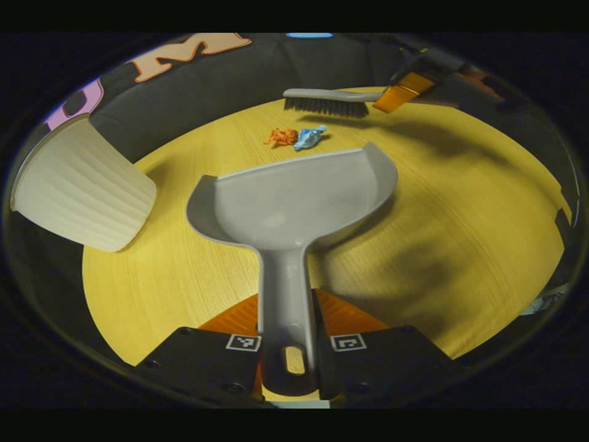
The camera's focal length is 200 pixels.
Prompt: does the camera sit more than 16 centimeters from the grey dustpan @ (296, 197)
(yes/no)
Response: Yes

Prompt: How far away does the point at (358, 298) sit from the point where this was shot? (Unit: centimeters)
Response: 14.0 centimeters

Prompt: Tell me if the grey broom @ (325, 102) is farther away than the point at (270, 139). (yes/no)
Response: No

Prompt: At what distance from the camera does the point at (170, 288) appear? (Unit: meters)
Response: 0.178 meters

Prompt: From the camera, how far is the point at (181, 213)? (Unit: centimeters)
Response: 23.8 centimeters

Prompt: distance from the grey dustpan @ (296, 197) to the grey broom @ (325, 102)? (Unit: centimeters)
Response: 17.8 centimeters

